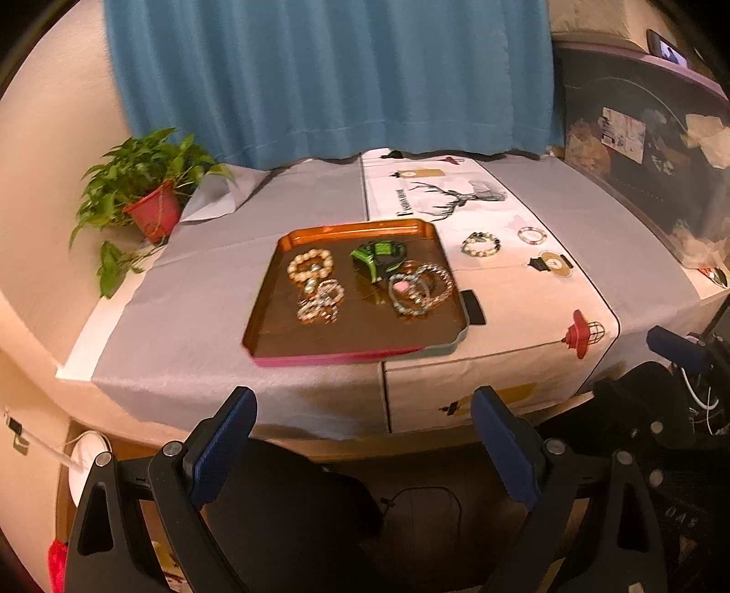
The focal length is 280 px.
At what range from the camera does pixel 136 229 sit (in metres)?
0.599

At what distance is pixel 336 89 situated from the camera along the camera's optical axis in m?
0.556

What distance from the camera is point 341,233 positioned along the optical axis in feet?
1.495

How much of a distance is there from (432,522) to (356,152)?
3.322ft

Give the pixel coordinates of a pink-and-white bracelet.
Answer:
(532, 235)

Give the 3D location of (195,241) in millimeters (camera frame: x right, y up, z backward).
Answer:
(-388, 159, -552)

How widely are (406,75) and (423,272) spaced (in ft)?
1.816

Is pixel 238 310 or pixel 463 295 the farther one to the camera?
pixel 238 310

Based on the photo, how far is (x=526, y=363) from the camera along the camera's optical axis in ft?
0.899

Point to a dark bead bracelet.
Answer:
(480,244)

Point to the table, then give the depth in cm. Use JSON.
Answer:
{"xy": [190, 319], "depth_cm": 37.0}

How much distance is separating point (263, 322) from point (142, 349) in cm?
22.8

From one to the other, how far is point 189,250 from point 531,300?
2.115ft

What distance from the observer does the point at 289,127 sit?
0.663 meters

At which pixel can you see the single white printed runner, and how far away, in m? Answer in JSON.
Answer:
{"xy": [514, 292], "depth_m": 0.322}

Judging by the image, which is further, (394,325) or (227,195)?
(227,195)

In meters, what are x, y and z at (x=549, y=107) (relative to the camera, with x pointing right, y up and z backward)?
(0.538, 0.585, -0.517)

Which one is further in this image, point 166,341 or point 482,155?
point 482,155

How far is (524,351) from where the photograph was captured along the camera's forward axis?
10.53 inches

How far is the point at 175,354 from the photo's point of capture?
32.7 centimetres

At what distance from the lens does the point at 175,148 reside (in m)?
0.462
